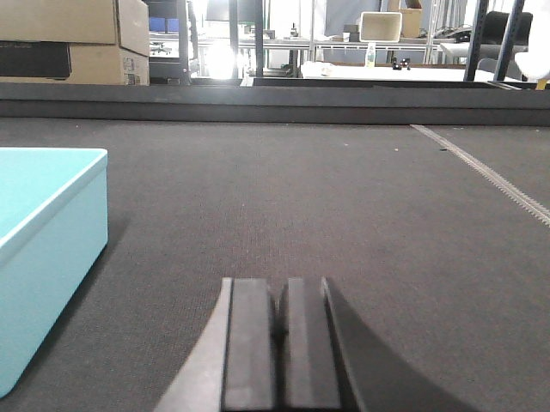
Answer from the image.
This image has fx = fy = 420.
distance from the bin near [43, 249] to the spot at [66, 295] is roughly 2.5 inches
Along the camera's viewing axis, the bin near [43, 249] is 11.9 inches out.
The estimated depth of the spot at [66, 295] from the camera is 13.7 inches.
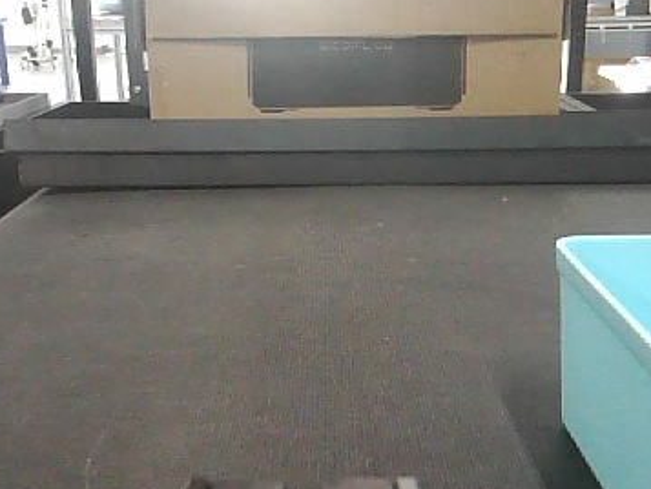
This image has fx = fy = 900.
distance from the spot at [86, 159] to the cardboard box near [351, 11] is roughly 14.6 inches
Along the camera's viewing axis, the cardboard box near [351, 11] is 44.2 inches out.
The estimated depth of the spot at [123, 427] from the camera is 19.2 inches.
